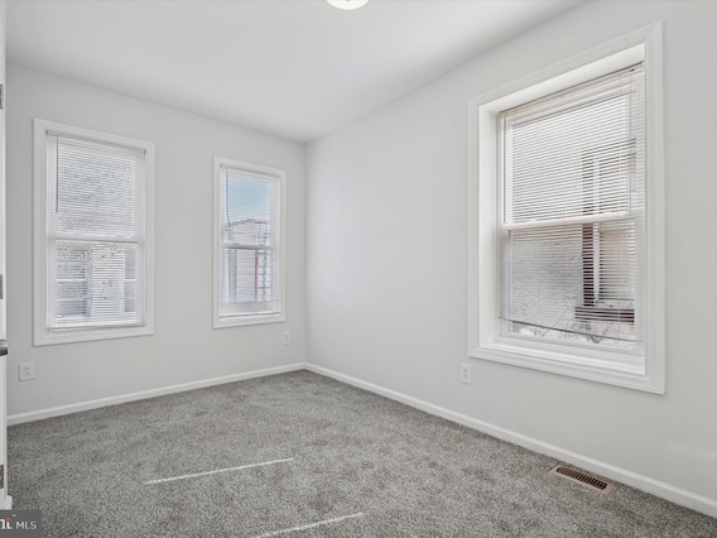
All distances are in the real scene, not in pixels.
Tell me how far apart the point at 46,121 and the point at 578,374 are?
3.97 metres

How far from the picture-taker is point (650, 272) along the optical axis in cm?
202

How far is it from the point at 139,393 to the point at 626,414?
350 centimetres

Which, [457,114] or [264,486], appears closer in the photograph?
[264,486]

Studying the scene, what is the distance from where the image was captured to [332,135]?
4234 millimetres

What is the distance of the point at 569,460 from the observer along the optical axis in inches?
91.2

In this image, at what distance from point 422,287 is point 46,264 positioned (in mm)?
2831

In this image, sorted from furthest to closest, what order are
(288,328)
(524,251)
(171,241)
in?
(288,328) > (171,241) > (524,251)

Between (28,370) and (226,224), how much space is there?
1.93 m

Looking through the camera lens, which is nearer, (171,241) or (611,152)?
(611,152)

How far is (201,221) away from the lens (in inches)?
151

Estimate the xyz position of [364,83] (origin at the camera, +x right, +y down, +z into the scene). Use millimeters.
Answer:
(43, -1437, 3197)

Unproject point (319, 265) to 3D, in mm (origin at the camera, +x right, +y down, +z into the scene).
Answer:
(-415, -35, 4418)

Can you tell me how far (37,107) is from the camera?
3.01 m

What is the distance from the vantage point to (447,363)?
10.00ft

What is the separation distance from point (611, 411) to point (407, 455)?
1136 millimetres

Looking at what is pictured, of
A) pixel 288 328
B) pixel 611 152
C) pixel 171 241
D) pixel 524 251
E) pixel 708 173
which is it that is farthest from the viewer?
pixel 288 328

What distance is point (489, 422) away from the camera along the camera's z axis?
2754 millimetres

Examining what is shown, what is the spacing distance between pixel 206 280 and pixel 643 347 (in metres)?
3.41

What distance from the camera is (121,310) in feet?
11.2

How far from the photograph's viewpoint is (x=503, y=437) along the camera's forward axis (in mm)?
2653

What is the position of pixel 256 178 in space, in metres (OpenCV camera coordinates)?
(-1.05, -0.94, 4.26)

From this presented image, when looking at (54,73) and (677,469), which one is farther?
(54,73)
